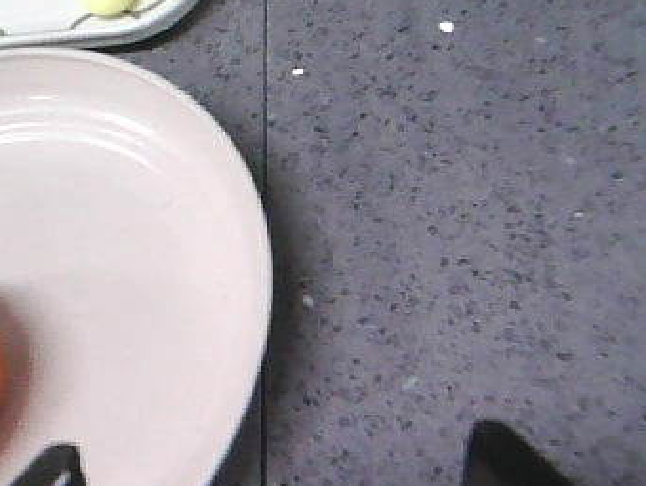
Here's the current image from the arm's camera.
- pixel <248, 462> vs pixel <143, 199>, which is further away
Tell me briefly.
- pixel <143, 199>
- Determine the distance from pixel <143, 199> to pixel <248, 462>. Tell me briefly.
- Around 0.096 m, point to point.
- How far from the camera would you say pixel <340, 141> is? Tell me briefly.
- It's roughly 0.309 m from the lens.
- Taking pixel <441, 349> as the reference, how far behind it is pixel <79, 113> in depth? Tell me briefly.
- Around 0.052 m, I think.
